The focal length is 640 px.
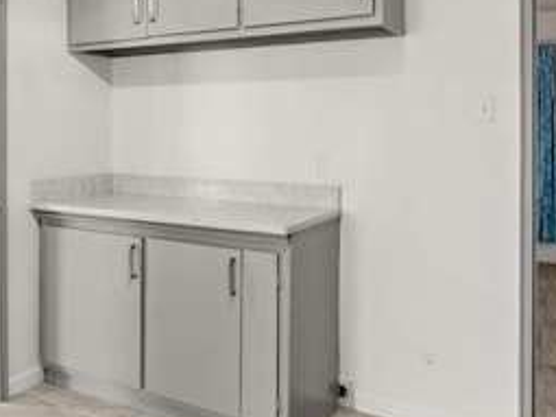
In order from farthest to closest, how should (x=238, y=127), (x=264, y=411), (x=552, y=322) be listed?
(x=552, y=322)
(x=238, y=127)
(x=264, y=411)

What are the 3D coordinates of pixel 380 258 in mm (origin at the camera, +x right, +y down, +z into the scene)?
(430, 209, 3033)

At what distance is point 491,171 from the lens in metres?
2.82

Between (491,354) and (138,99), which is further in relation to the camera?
(138,99)

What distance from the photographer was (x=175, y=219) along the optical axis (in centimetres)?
274

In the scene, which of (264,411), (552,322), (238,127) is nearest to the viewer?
(264,411)

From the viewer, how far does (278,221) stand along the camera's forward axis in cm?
267

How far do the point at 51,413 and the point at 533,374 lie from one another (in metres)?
2.04

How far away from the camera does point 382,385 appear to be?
310 centimetres

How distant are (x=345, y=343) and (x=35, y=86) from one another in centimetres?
193

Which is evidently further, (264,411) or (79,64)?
(79,64)

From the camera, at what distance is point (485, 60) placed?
9.11ft

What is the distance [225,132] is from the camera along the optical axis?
10.7 ft

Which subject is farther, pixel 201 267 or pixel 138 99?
pixel 138 99

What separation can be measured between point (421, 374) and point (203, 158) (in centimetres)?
141

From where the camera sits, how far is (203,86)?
3.30 meters

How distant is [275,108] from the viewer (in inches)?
124

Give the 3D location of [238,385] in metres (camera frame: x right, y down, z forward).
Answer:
(-0.18, 0.71, 2.74)

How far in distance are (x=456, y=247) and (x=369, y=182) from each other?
1.46ft

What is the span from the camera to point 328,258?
298 cm

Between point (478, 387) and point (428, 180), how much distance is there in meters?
0.87

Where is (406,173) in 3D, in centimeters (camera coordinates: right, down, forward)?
(54, -16, 295)

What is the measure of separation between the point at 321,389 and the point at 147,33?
5.91ft
